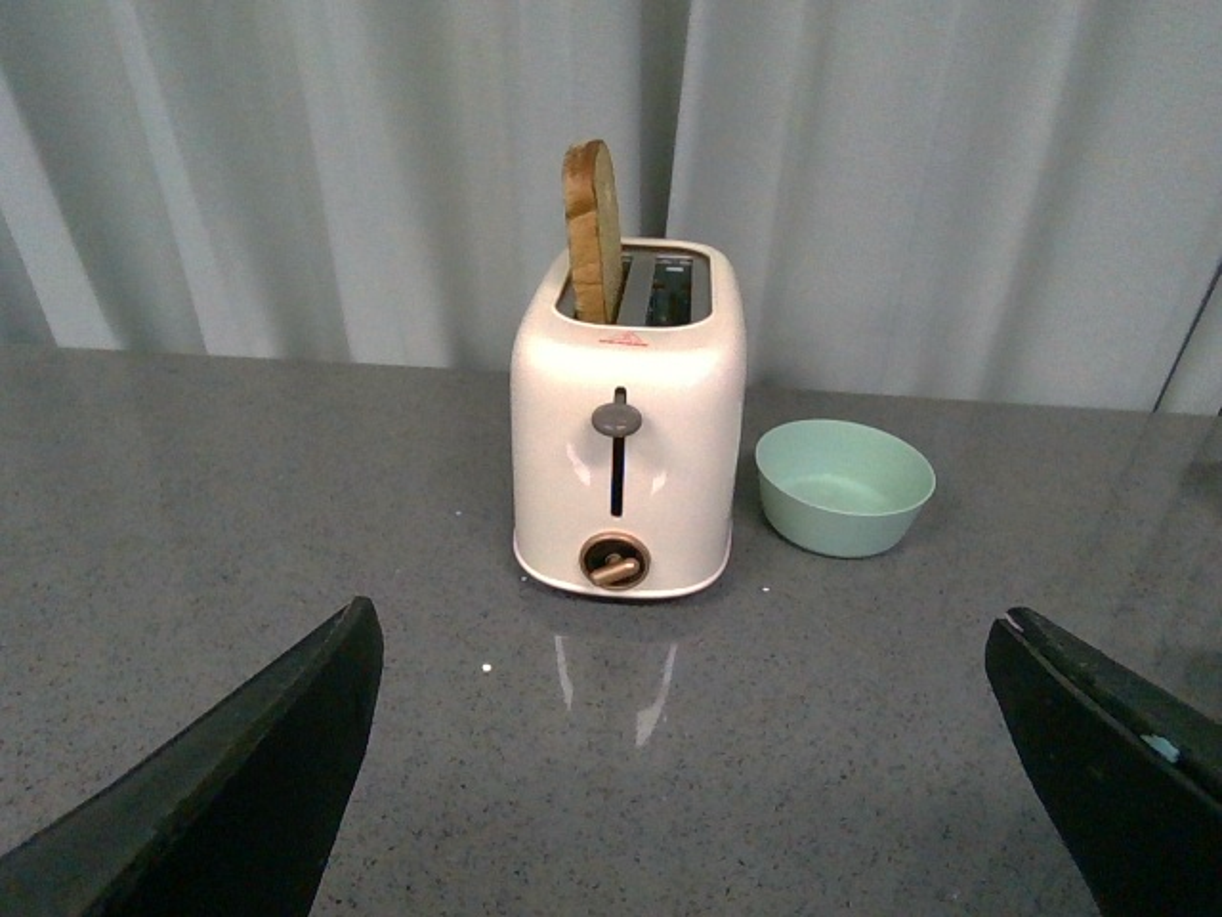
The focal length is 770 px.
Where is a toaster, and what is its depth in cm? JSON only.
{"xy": [625, 409], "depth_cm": 36.2}
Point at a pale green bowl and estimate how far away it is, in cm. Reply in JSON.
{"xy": [846, 486], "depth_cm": 56.4}
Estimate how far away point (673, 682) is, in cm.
40.6
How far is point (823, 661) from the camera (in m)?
0.421
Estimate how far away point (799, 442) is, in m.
0.568
